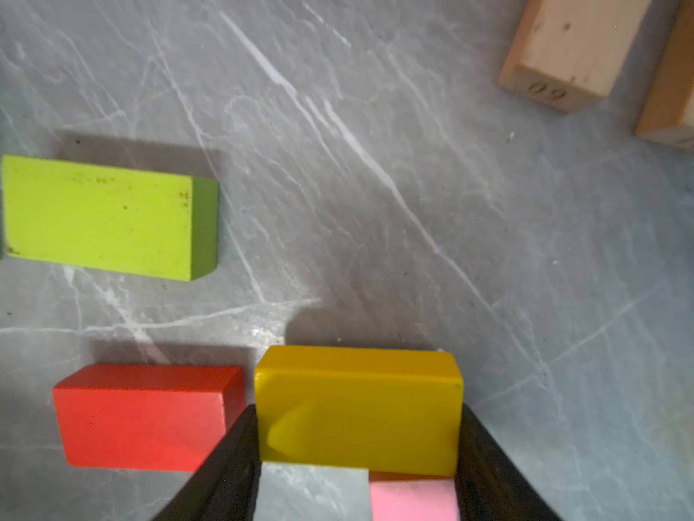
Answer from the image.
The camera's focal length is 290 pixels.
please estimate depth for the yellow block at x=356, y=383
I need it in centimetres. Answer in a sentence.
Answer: The yellow block at x=356, y=383 sits 8.5 centimetres from the camera.
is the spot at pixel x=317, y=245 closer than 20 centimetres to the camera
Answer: yes
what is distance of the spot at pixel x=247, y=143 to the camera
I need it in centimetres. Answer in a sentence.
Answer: In camera coordinates, the spot at pixel x=247, y=143 has a depth of 9.7 centimetres.
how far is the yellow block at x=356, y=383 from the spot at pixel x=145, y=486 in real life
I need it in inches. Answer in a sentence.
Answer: The vector from the spot at pixel x=145, y=486 to the yellow block at x=356, y=383 has a length of 4.3 inches.
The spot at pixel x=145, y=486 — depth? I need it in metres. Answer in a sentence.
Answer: The z-distance from the camera to the spot at pixel x=145, y=486 is 0.127 metres.
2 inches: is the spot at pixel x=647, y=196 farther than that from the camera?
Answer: yes
